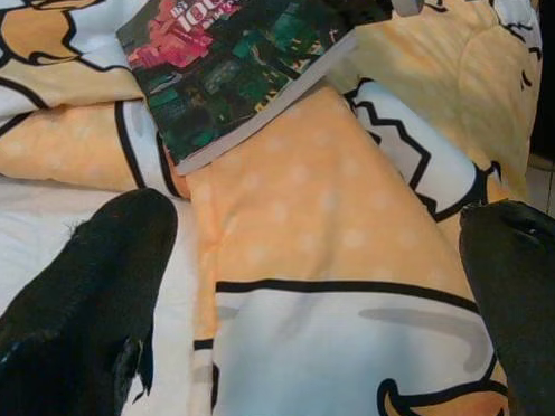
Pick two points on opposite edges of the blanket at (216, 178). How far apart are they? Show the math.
Actual size ~ 41.8 cm
Edges: (20, 177), (523, 181)
Size in pixels = sqrt((523 - 20)**2 + (181 - 177)**2) = 503 px
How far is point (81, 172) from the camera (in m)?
0.29
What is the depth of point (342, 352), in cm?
23.7
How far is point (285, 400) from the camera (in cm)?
22.1
